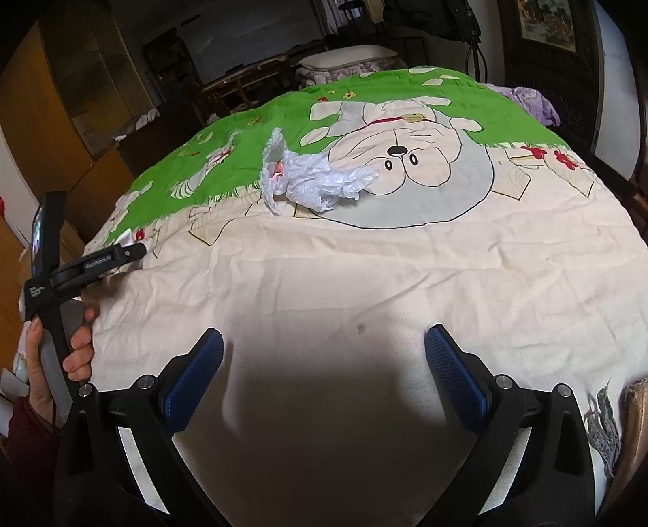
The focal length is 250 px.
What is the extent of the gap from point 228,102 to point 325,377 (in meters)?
2.018

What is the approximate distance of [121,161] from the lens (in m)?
0.655

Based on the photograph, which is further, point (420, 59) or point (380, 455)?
point (420, 59)

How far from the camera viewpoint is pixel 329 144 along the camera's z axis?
0.845 ft

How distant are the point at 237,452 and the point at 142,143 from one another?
1247mm

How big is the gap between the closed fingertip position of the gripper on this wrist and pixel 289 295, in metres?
0.028

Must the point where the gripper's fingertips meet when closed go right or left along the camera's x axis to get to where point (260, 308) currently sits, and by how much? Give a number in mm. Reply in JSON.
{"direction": "left", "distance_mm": 38}

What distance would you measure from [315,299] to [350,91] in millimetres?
431

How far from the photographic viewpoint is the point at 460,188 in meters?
0.158

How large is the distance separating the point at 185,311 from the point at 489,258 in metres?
0.196

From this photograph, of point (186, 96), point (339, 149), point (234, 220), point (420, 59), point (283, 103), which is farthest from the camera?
point (420, 59)

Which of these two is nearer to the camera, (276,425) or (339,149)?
(276,425)

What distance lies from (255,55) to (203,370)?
4.018 metres

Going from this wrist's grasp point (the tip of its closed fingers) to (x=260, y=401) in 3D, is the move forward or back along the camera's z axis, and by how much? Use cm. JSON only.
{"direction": "back", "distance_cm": 2.8}

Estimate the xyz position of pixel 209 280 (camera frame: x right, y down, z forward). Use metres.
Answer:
(-0.083, 0.015, 0.165)

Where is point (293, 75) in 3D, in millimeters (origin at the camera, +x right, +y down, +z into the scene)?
(-307, -1827, 1969)

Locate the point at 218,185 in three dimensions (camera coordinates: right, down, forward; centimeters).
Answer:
(-12.5, -8.6, 26.4)

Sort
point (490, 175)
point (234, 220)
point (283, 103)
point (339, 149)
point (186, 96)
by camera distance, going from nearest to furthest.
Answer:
point (490, 175) → point (234, 220) → point (339, 149) → point (283, 103) → point (186, 96)

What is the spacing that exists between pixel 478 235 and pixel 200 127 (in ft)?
6.542

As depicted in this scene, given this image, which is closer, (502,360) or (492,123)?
(502,360)

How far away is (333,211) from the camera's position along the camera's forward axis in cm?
17.5

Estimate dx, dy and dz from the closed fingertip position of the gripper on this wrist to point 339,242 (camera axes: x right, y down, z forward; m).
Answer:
(0.008, -0.047, 0.024)

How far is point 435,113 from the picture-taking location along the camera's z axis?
25.2 centimetres

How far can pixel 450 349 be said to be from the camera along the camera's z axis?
81mm

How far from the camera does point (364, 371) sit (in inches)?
3.94

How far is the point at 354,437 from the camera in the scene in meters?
0.082

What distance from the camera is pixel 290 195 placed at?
17.9 cm
